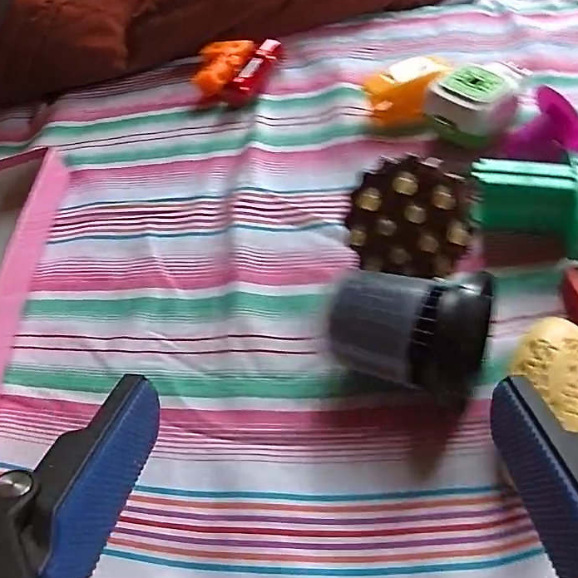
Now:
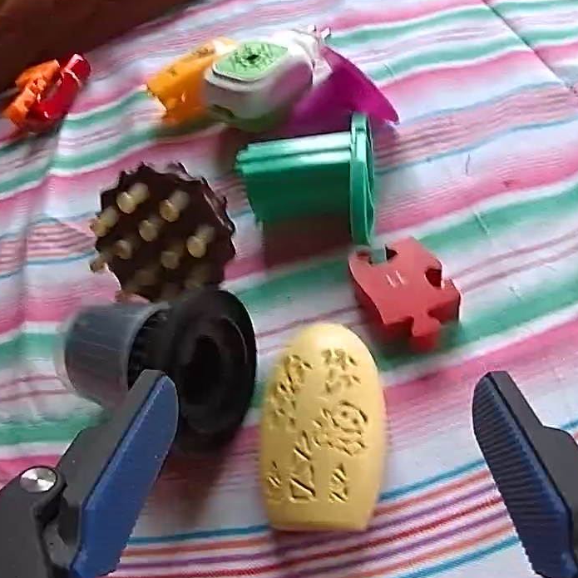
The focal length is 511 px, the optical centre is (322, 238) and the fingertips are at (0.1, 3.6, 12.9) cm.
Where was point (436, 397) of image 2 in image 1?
out of view
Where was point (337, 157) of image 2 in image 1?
[564, 184]
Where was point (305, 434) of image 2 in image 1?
[555, 402]
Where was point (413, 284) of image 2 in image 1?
out of view
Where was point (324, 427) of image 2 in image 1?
[570, 398]
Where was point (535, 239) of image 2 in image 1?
out of view
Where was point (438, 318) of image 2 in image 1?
out of view
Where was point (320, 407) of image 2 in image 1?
[566, 382]
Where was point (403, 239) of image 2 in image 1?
out of view
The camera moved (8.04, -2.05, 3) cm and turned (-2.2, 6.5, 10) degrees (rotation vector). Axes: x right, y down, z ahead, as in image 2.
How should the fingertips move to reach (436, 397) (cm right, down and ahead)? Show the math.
In image 1: out of view, so can't triangulate
Depth ≈ 17.7 cm
Right of the camera ≈ 4.1 cm
Down from the camera ≈ 5.8 cm
Offset = (right, down, depth) - fingertips = (4.1, 5.8, 17.7) - (0.1, 3.6, 12.9) = (4.0, 2.2, 4.8) cm
Would closing now pinch that exact spot? no
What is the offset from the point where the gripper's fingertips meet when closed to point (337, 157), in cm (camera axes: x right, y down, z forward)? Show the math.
In image 1: (564, 184)
Lens distortion: too large to triangulate
Depth ≈ 21.7 cm
Right of the camera = (x - centre x) × depth / focal length = (337 - 322) × 21.7 / 511 = 0.6 cm
Down from the camera = (y - centre y) × depth / focal length = (157 - 238) × 21.7 / 511 = -3.4 cm
Offset = (right, down, depth) - fingertips = (0.6, -3.4, 21.7) - (0.1, 3.6, 12.9) = (0.5, -7.0, 8.8) cm
Would closing now pinch that exact spot? no
